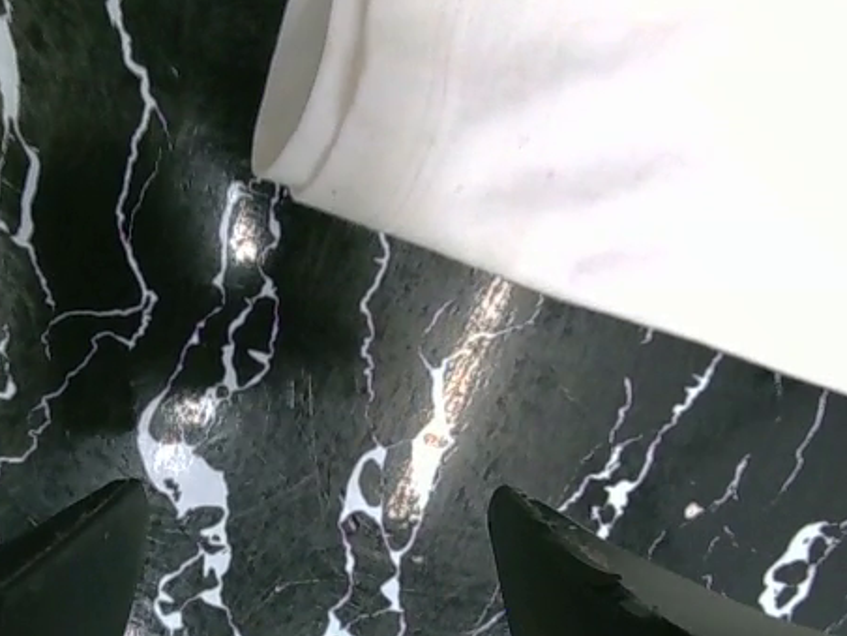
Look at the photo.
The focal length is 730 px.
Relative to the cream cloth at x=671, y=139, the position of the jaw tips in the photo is lower.
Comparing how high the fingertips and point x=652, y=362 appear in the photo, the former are lower.
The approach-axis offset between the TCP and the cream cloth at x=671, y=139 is 73 mm.
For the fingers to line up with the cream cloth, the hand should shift 80 mm right.
